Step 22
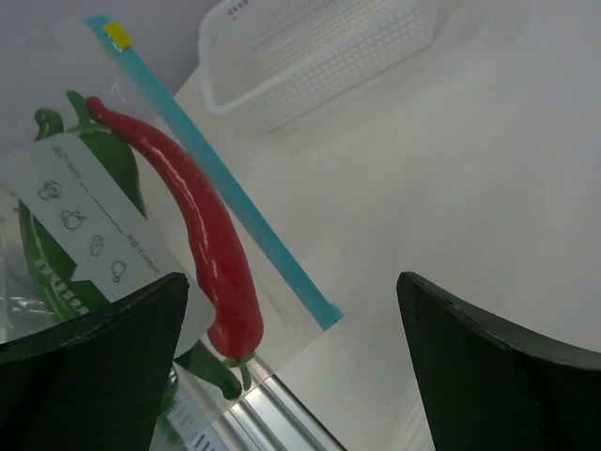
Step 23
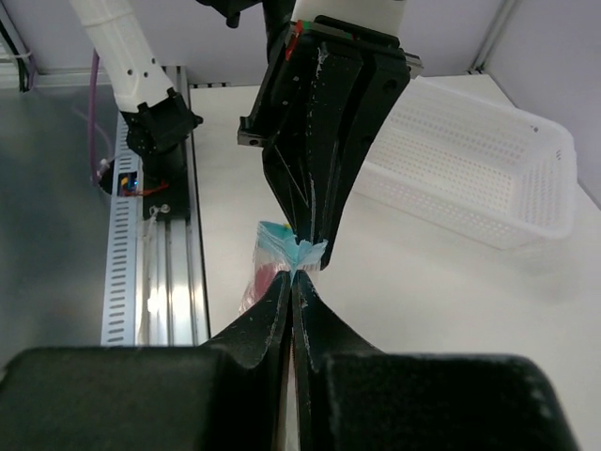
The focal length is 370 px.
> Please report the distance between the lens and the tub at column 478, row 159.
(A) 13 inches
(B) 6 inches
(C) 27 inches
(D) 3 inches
C
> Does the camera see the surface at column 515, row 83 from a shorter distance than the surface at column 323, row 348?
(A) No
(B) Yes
A
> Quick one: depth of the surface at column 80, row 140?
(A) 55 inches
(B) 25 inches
B
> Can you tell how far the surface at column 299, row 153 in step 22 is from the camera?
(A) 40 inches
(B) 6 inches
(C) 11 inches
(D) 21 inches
D
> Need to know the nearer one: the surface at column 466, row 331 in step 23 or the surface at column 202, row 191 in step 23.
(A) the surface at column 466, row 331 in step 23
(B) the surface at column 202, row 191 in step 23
A
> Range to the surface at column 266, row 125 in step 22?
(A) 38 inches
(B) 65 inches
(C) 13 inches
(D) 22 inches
D
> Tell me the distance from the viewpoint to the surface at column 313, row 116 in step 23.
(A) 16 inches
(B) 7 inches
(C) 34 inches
B
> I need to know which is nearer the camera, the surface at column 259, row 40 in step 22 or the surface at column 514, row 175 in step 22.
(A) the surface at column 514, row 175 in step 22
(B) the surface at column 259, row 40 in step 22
A
